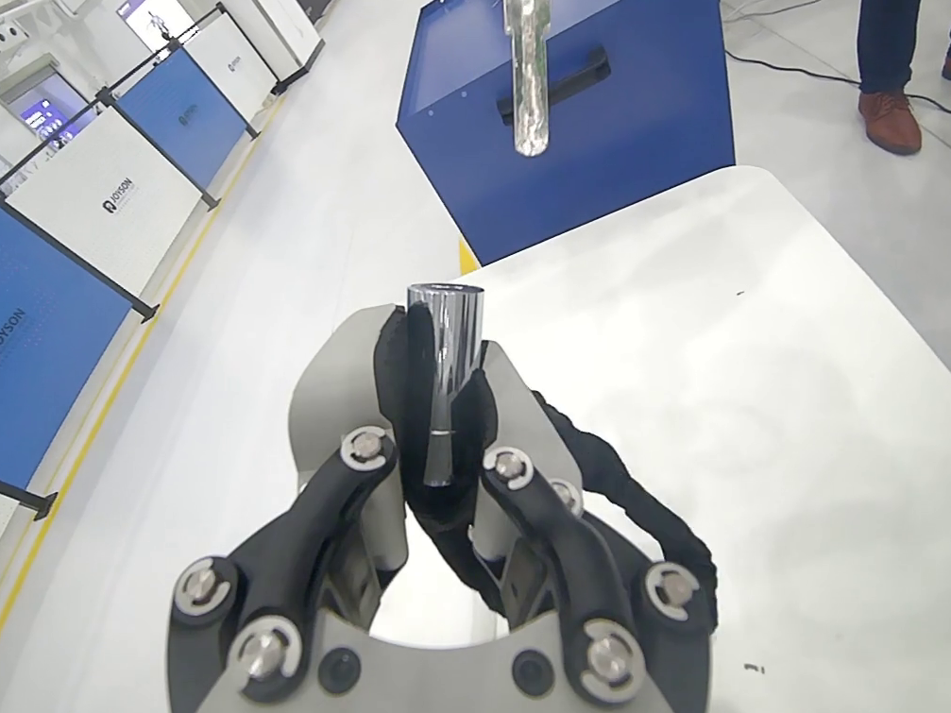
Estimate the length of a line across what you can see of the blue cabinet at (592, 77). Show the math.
Actual size ≈ 41.0 cm
Endpoints: (410, 152), (721, 25)
Apparent size = √((721 − 410)² + (152 − 25)²) = 336 px
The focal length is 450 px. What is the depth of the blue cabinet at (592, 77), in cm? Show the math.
Depth = focal length × actual size ÷ apparent size = 450 × 41.0 ÷ 336 = 54.9 cm
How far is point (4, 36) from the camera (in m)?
4.100
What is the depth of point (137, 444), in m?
2.198
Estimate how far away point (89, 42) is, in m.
4.647
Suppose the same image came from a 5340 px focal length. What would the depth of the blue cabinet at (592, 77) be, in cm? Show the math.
Depth = focal length × actual size ÷ apparent size = 5340 × 41.0 ÷ 336 = 651.6 cm
